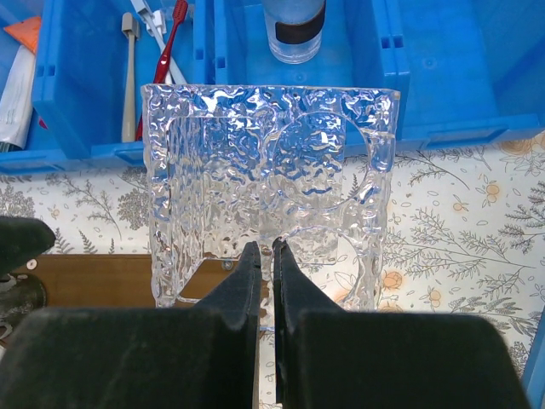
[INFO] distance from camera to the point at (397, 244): 35.4cm
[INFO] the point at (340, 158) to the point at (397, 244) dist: 25.6cm
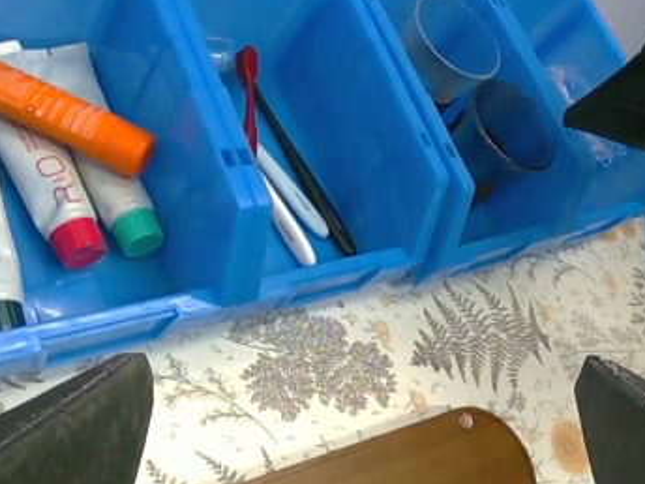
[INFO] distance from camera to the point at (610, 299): 70.4cm
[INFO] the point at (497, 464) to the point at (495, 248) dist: 16.5cm
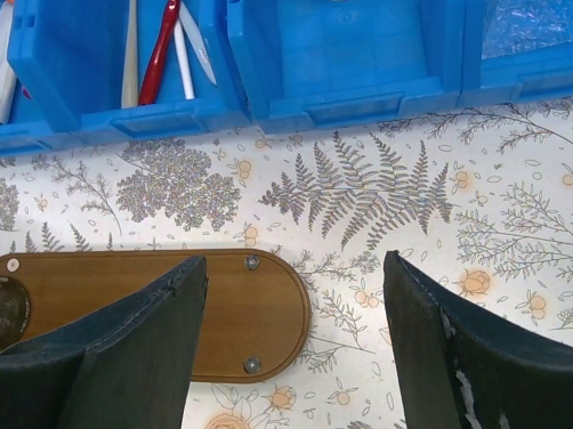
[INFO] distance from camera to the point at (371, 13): 39.6cm
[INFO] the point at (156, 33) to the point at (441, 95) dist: 28.2cm
